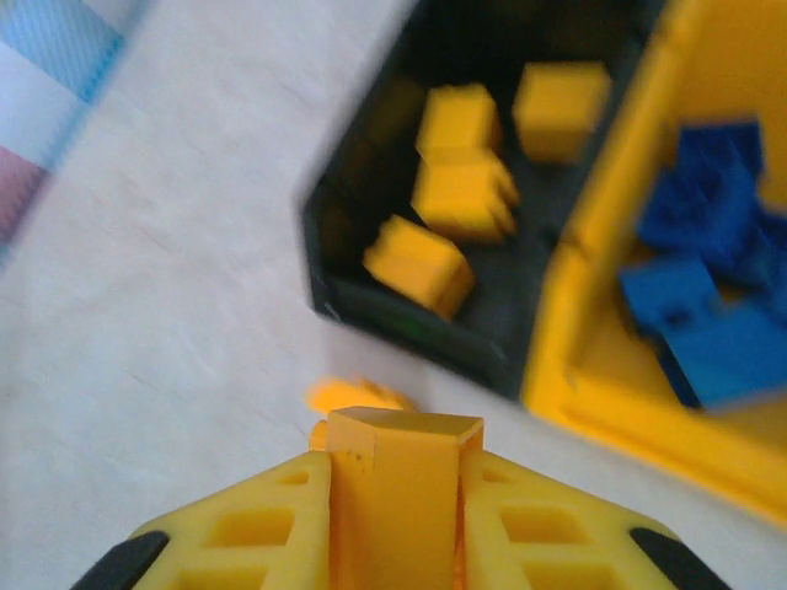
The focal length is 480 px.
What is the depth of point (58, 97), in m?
0.503
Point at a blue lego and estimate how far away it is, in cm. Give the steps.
Location: (670, 294)
Endpoints: (659, 260), (682, 326)
Apparent size = √((682 − 659)² + (326 − 260)²) = 70 px
Physical size ≈ 2.8 cm
Distance = focal length × physical size ÷ apparent size = 480 × 2.8 ÷ 70 = 19.2 cm
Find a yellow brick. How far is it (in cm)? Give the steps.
Location: (462, 197)
Endpoints: (465, 160), (465, 240)
Apparent size = 240 − 160 = 80 px
Physical size ≈ 4.2 cm
Distance = focal length × physical size ÷ apparent size = 480 × 4.2 ÷ 80 = 25.2 cm
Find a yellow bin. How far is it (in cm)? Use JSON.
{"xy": [715, 64], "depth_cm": 18.9}
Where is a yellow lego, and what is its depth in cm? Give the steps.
Location: (561, 97)
Endpoints: (561, 63), (561, 162)
Apparent size = 162 − 63 = 99 px
Physical size ≈ 5.0 cm
Distance = focal length × physical size ÷ apparent size = 480 × 5.0 ÷ 99 = 24.2 cm
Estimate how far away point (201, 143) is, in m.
0.391
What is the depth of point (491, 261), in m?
0.259
